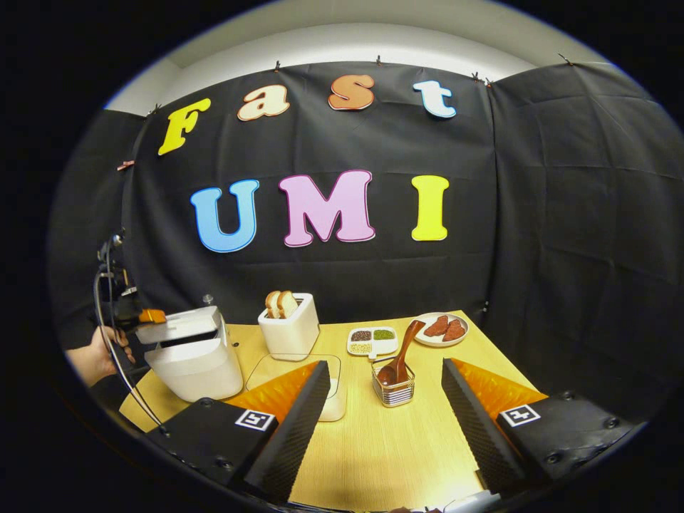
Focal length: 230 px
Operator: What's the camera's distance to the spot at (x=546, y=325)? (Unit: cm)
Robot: 62.1 cm
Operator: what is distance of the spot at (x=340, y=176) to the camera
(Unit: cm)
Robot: 88.2 cm
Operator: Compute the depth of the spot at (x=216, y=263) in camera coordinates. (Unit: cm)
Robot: 88.8 cm
